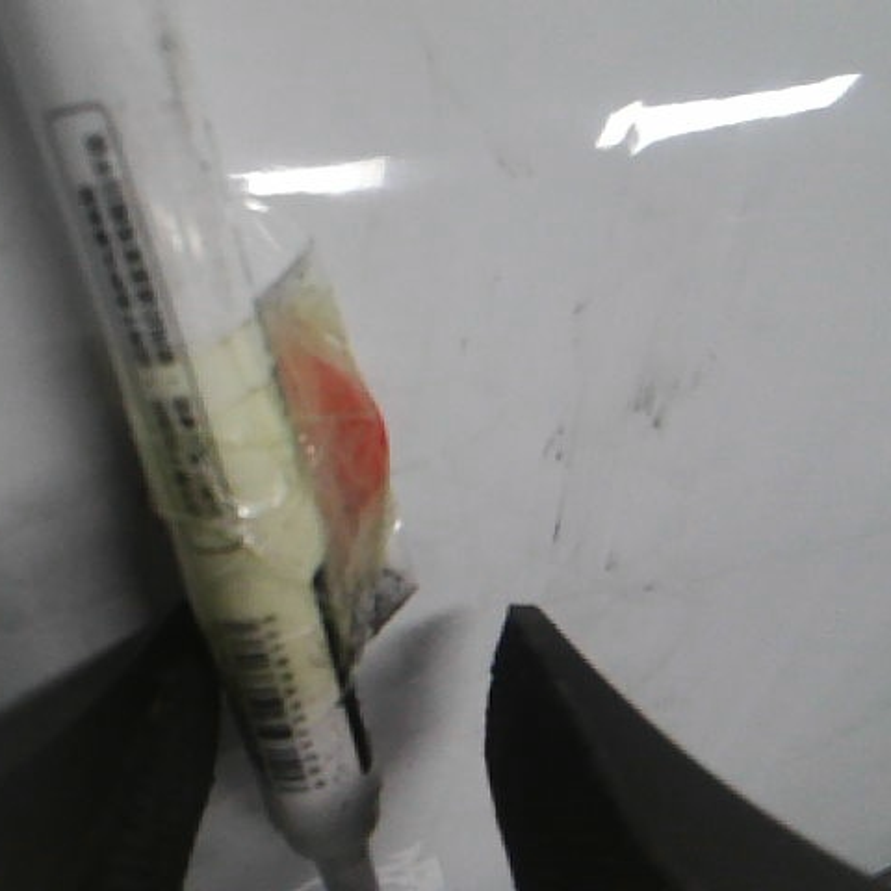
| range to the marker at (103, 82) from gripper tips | 7.5cm. |
